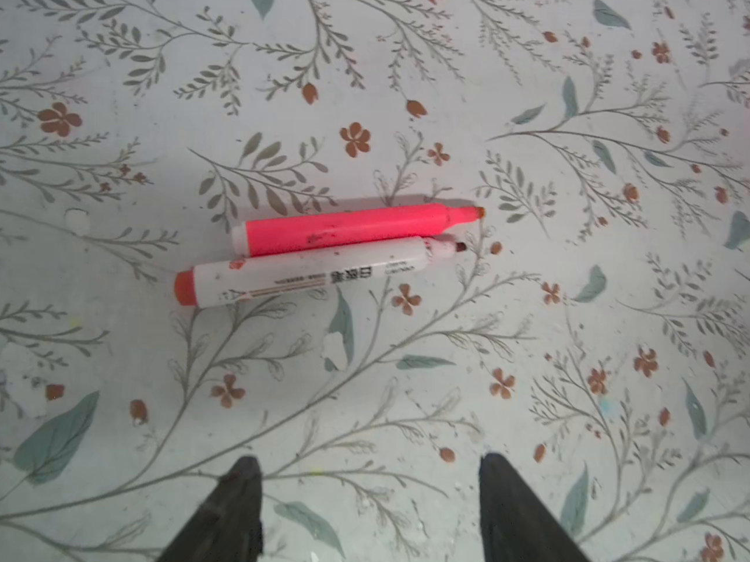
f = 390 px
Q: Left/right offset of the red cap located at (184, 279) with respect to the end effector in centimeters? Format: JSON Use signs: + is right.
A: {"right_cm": -7.3}
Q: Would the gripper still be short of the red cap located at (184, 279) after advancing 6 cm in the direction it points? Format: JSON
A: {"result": true}
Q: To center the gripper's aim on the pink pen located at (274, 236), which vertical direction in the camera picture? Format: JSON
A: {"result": "up"}
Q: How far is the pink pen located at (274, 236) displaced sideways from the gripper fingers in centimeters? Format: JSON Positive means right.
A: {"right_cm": -4.1}
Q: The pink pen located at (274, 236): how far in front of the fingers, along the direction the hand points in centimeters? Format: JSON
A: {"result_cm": 9.1}
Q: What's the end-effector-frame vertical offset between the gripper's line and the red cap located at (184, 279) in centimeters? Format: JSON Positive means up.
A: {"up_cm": 0.9}
